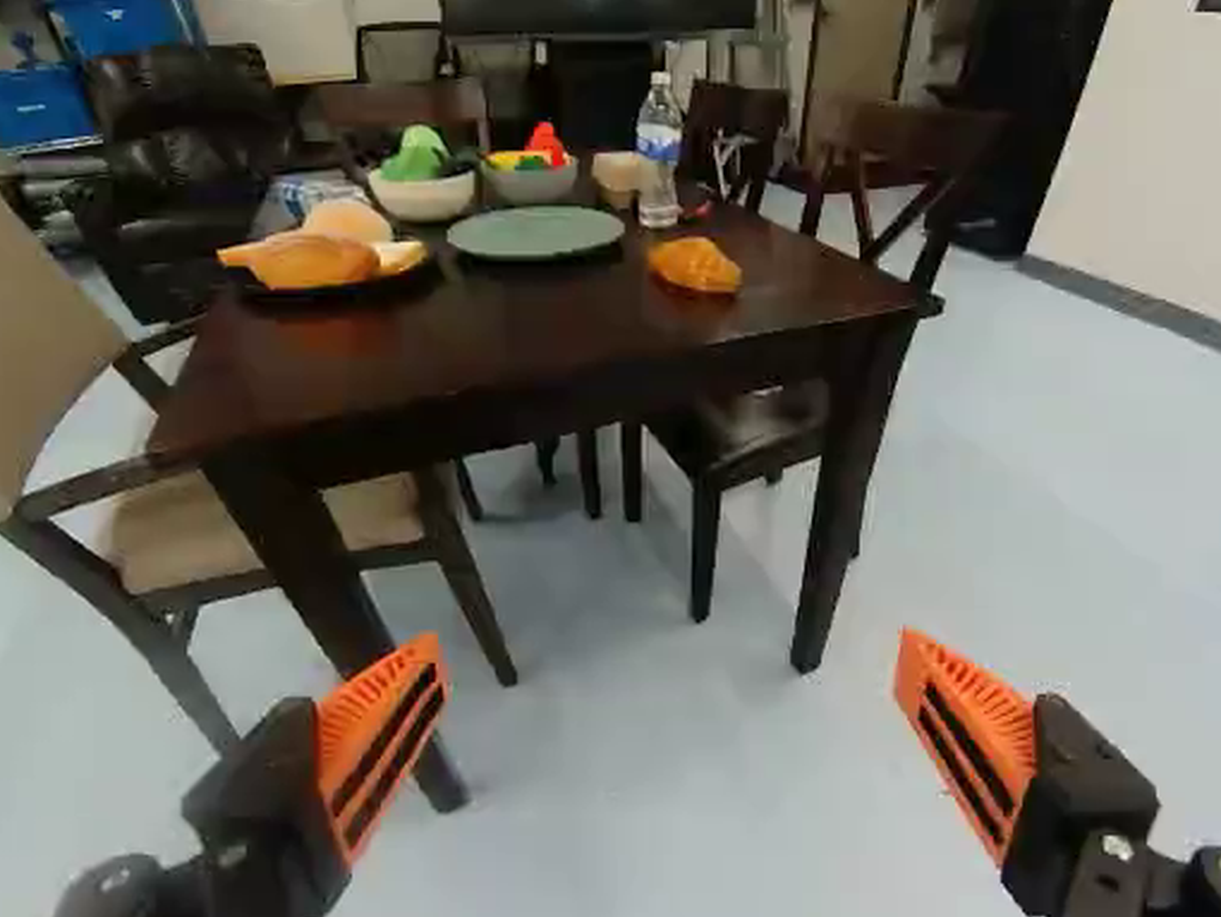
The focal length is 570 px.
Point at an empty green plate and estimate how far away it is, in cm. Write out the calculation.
Position in the image: (535, 235)
Endpoints: (448, 234), (623, 234)
Size in pixels = 623 - 448 = 175 px
True size ~ 25.1 cm
Depth = focal length * true size / size in pixels = 570 * 25.1 / 175 = 81.8 cm
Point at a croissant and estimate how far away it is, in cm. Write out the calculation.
Position in the image: (695, 264)
Endpoints: (694, 235), (694, 295)
Size in pixels = 295 - 235 = 60 px
True size ~ 7.1 cm
Depth = focal length * true size / size in pixels = 570 * 7.1 / 60 = 67.5 cm
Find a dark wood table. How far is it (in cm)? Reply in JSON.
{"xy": [566, 367], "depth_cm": 53.6}
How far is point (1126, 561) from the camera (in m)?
1.346
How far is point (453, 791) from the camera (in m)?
0.866
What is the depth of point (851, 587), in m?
1.268
